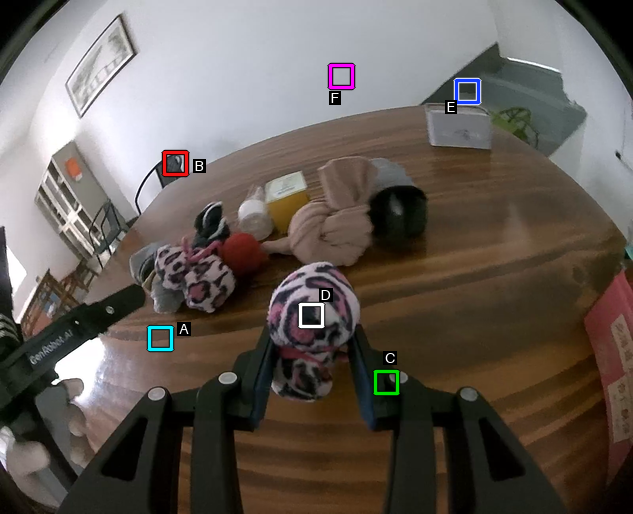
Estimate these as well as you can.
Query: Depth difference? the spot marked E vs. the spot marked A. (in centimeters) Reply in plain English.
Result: Around 91.4 centimeters, I think.
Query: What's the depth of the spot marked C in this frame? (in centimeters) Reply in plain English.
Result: I'd say 7.5 centimeters.
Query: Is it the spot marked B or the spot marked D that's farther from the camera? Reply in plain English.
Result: The spot marked B is the farther one.
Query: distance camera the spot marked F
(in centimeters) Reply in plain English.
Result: Roughly 127.9 centimeters from the viewpoint.
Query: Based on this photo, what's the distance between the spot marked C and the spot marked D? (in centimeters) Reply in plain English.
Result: I'd say 3.7 centimeters.
